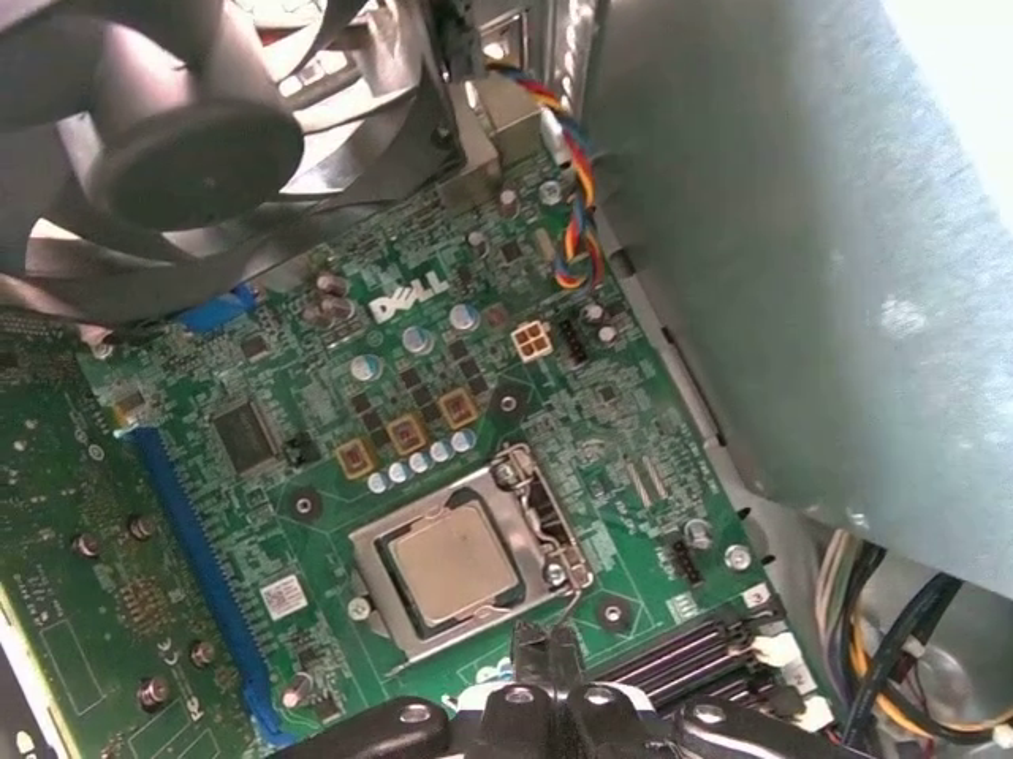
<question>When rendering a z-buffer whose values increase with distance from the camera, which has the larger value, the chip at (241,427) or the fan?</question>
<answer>the chip</answer>
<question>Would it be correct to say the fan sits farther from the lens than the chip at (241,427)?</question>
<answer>no</answer>
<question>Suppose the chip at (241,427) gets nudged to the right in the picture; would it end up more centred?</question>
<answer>yes</answer>
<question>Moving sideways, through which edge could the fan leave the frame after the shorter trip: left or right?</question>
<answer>left</answer>
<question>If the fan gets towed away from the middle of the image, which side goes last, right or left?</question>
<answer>right</answer>
